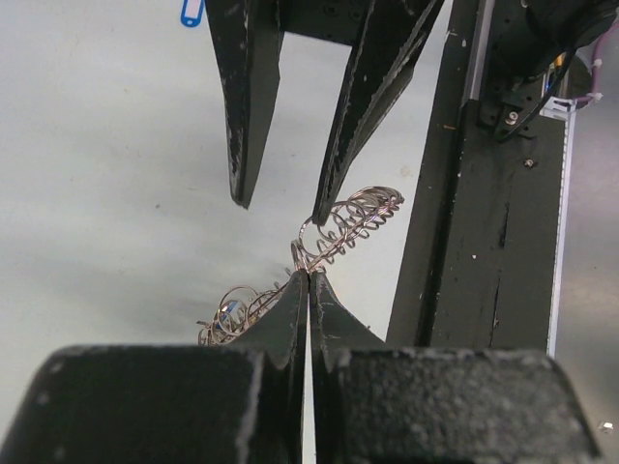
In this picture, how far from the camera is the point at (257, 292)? Around 35.9cm.
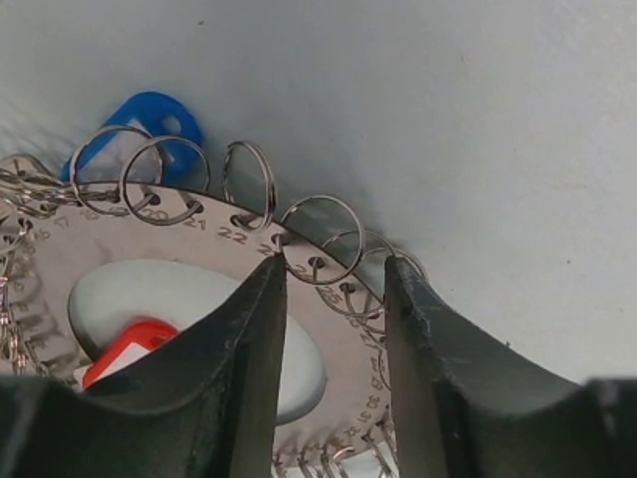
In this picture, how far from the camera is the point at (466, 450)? Around 5.2cm.
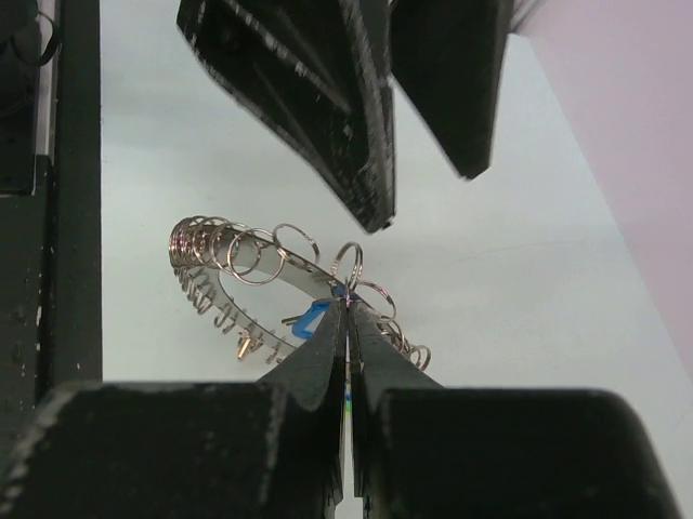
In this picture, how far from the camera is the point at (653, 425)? Around 52.2cm.
